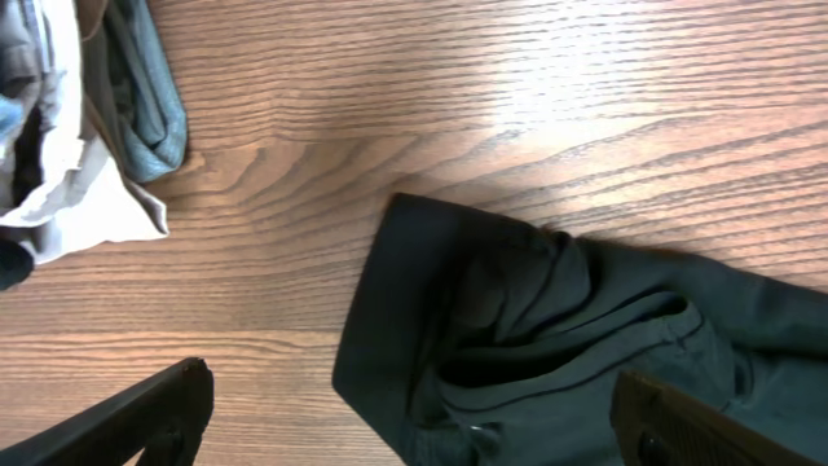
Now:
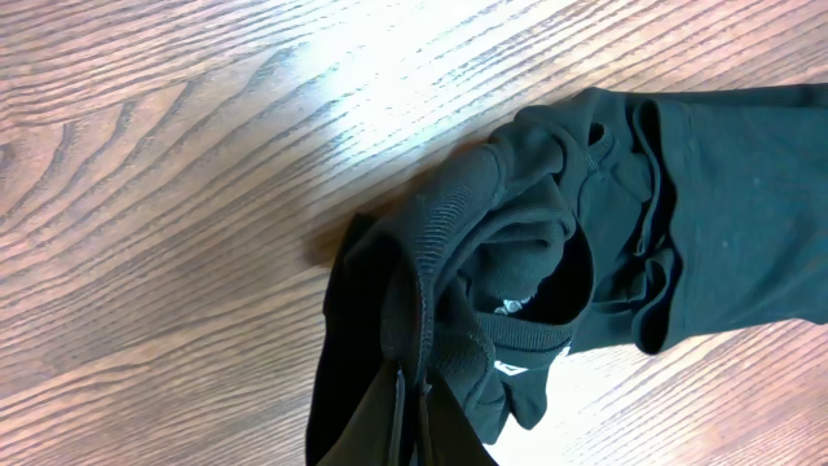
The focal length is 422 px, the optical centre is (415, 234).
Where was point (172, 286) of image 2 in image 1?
[343, 297]
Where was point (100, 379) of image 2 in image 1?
[266, 345]
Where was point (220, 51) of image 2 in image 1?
[457, 116]
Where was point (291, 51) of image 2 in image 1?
[520, 133]
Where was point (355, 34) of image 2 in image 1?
[588, 133]
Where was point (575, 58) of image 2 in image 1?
[820, 216]
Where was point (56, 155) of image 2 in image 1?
[293, 167]
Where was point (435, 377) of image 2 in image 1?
on the gripper
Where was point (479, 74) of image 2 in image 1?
[700, 203]
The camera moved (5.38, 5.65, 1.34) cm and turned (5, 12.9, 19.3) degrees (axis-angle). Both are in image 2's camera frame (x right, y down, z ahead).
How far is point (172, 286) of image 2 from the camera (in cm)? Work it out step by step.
In image 1: (343, 297)
Lens distortion: small
Corrected for the turn = (343, 297) rotated by (-5, -12.9, -19.3) degrees = (273, 379)
Shift in x = 273 − 172 = 101 px
Pixels from centre = 273 − 415 = -142 px
Depth = (focal length × move right − pixels from centre × move ahead) ÷ shift = (422 × 5.38 − (-142) × 1.34) ÷ 101 = (2270.36 − (-190.28)) ÷ 101 = 2460.64 ÷ 101 = 24.4 cm
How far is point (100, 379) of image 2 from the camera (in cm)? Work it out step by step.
In image 1: (266, 345)
Lens distortion: small
Corrected for the turn = (266, 345) rotated by (-5, -12.9, -19.3) degrees = (203, 466)
Shift in x = 203 − 100 = 103 px
Pixels from centre = 203 − 415 = -212 px
Depth = (focal length × move right − pixels from centre × move ahead) ÷ shift = (422 × 5.38 − (-212) × 1.34) ÷ 103 = (2270.36 − (-284.08)) ÷ 103 = 2554.44 ÷ 103 = 24.8 cm
